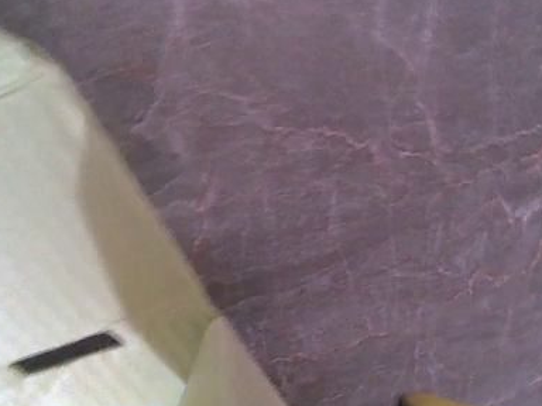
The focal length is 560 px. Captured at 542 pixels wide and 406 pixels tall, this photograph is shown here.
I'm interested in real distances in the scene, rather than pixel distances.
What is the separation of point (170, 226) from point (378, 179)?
62 millimetres

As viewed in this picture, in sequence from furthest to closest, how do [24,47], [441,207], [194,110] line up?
[441,207], [194,110], [24,47]

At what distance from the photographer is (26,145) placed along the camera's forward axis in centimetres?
11.4

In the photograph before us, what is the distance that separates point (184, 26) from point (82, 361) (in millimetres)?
86

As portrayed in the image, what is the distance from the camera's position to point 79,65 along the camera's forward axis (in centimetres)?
11.3

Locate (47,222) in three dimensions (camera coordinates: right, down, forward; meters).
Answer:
(-0.049, 0.004, 0.121)

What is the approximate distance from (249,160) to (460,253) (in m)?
0.090

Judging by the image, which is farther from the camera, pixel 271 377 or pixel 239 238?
pixel 271 377

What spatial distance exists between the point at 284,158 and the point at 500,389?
15.9 centimetres

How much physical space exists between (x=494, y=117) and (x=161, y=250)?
0.356ft

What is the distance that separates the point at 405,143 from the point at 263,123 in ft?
0.152

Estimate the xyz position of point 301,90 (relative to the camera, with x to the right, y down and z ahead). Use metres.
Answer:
(0.007, -0.028, 0.138)

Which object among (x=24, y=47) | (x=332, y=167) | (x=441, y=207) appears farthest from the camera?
(x=441, y=207)

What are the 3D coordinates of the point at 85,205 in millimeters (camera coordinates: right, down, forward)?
(-41, 1, 124)

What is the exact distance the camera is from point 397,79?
14.9 centimetres

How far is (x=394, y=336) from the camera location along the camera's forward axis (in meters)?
0.188

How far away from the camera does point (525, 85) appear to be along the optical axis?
172 millimetres

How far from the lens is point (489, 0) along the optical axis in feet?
0.504

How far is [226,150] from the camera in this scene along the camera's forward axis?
13.4cm

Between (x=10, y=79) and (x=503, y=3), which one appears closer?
(x=10, y=79)

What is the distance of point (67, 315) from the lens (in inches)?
5.20

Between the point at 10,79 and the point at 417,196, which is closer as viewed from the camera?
the point at 10,79

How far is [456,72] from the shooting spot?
0.158 m
